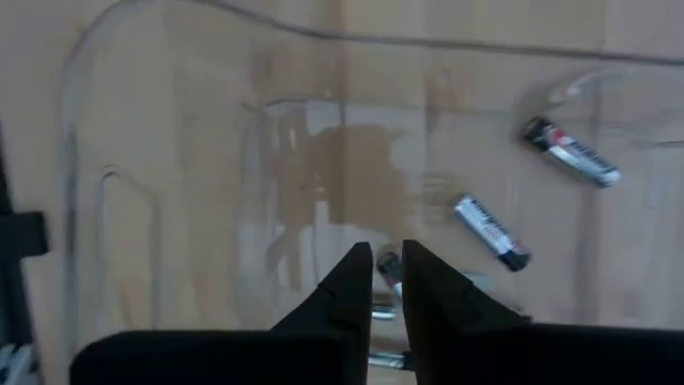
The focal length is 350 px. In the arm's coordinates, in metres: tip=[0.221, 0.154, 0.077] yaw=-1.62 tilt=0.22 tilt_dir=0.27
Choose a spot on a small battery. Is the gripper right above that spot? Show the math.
Small battery: pixel (387, 262)
Spot straight below the gripper: (375, 206)
Error right in the picture ≈ 0.008 m
Error up in the picture ≈ -0.031 m
Picture right, in the arm's axes = (cos(yaw), sin(yaw)) = (cos(-1.62), sin(-1.62)) = (-0.049, -0.999)
Picture up, in the arm's axes = (-sin(yaw), cos(yaw)) = (0.999, -0.049)
Move = error right × picture right + error up × picture up = 0.008 × (-0.049, -0.999) + (-0.031) × (0.999, -0.049) = (-0.031, -0.006) m
Target = tip + move = (0.221, 0.154) + (-0.031, -0.006) = (0.190, 0.148) m
Length of the move = √((-0.031)² + (-0.006)²) = 0.032 m
Lined up (within 0.02 m)? 0.032 ≥ 0.02, so no
